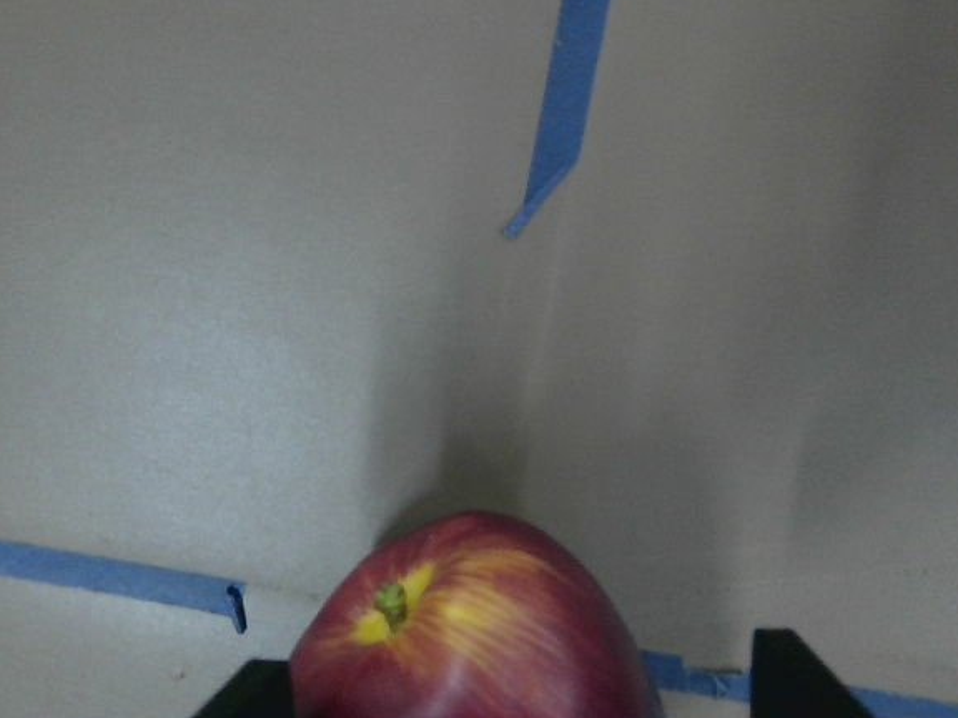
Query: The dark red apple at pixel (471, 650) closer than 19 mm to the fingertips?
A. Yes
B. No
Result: B
